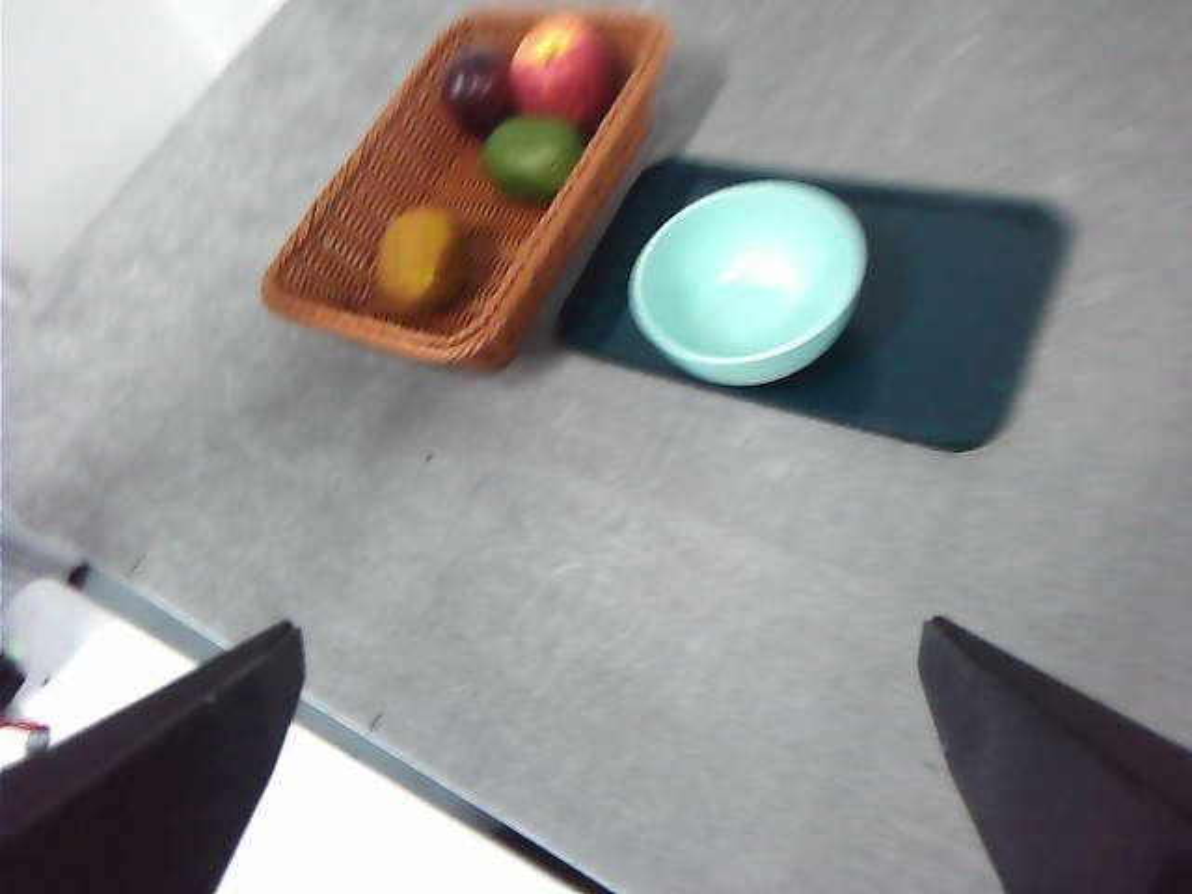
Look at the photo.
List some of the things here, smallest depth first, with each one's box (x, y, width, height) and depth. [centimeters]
1. dark green tray: [559, 160, 506, 291], 46.0 cm
2. mint green bowl: [630, 181, 236, 205], 49.0 cm
3. yellow mango: [374, 207, 93, 110], 52.9 cm
4. green avocado: [482, 115, 103, 86], 54.1 cm
5. red apple: [510, 13, 106, 117], 54.4 cm
6. dark purple fruit: [441, 50, 71, 88], 58.1 cm
7. brown wicker basket: [263, 9, 407, 360], 61.2 cm

